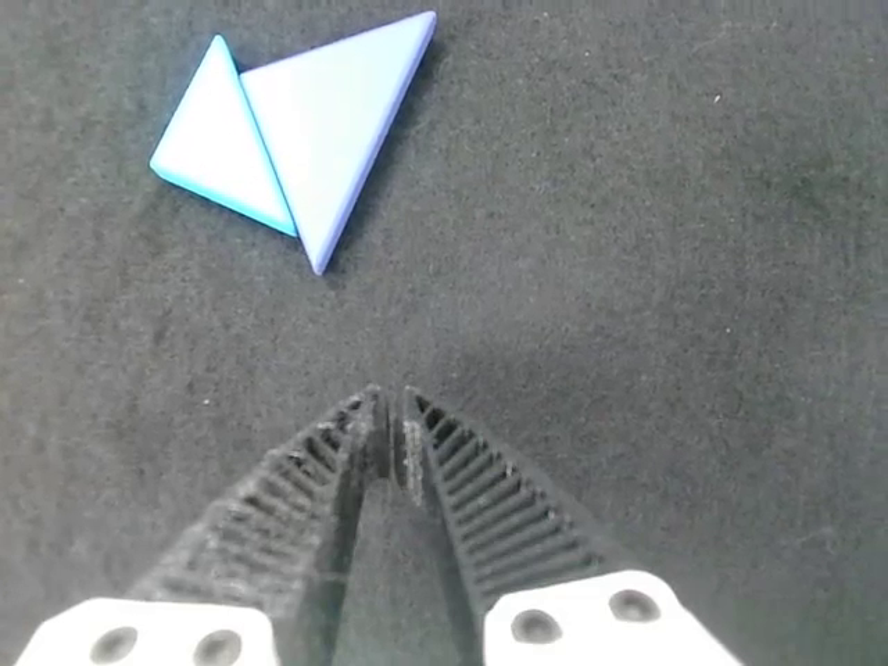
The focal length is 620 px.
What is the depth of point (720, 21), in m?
0.168
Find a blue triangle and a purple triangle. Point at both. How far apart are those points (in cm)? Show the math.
Blue triangle: pixel (217, 139), depth ≈ 14.2 cm
Purple triangle: pixel (340, 117), depth ≈ 14.5 cm
Offset across the image ≈ 2.8 cm
Depth offset = 14.5 - 14.2 = 0.3 cm
Straight-line distance = √(offset across the image² + depth offset²) = √(2.8² + 0.3²) = 2.8 cm
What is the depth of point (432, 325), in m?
0.152
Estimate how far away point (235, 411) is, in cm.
14.5
